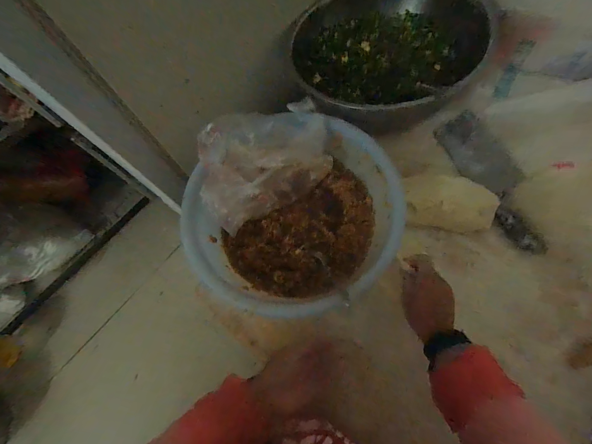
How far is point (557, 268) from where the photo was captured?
1.577ft

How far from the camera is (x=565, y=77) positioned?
52.0 cm

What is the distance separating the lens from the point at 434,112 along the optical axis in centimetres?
55.1

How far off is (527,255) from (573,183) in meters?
0.140

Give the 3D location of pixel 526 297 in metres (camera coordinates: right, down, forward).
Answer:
(0.370, 0.122, 0.468)

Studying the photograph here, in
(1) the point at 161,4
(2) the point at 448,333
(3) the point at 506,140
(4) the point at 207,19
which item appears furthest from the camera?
(3) the point at 506,140

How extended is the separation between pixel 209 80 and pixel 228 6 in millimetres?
127

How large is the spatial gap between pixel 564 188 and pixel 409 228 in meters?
0.257

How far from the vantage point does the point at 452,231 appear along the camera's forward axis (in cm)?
52.8

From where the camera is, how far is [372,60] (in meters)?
0.638

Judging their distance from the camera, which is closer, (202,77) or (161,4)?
(161,4)

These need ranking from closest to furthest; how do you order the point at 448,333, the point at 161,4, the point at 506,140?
1. the point at 448,333
2. the point at 161,4
3. the point at 506,140

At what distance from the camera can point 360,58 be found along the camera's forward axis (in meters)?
0.645

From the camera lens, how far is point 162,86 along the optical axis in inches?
19.59

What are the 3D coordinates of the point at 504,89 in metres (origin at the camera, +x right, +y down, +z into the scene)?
(0.407, -0.259, 0.567)

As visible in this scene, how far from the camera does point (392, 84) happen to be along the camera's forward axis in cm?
61.1

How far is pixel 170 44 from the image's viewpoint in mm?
479

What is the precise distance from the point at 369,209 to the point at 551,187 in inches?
12.33

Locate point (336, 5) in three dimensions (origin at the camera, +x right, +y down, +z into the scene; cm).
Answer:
(9.6, -50.9, 68.1)

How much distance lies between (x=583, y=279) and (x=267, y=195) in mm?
536

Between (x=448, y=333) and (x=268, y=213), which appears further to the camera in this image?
(x=268, y=213)

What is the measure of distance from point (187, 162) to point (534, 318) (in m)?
0.670

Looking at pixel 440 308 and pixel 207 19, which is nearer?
pixel 440 308
